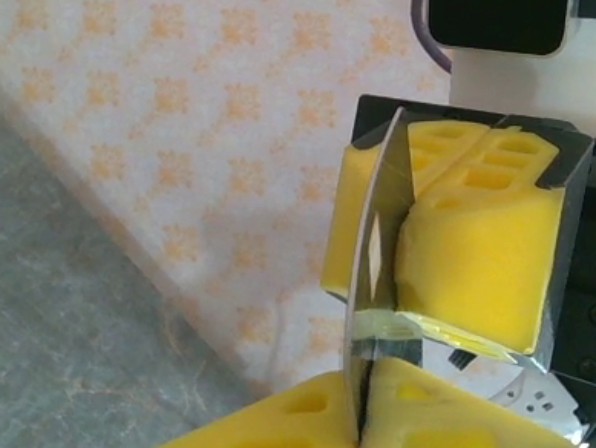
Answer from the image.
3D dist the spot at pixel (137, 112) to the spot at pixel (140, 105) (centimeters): 1.1
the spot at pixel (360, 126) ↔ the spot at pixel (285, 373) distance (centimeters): 64.0
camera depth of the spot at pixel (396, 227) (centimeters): 10.3
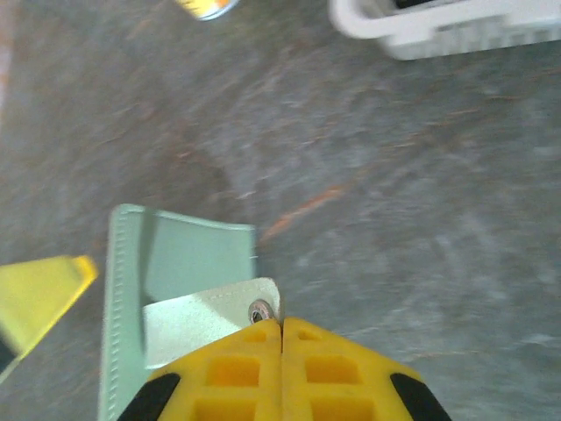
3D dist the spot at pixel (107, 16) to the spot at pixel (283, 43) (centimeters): 27.0
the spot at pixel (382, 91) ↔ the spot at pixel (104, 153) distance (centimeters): 26.5
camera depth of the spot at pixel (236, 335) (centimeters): 8.0
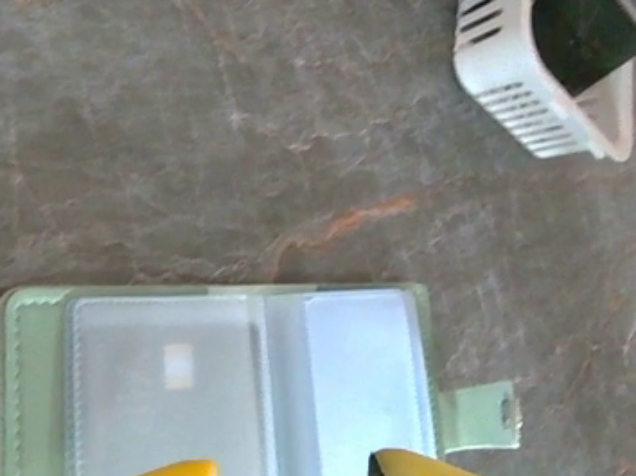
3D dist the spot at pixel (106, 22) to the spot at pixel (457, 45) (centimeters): 17.6
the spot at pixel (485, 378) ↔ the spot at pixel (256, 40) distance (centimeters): 16.4
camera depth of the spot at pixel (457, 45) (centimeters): 31.4
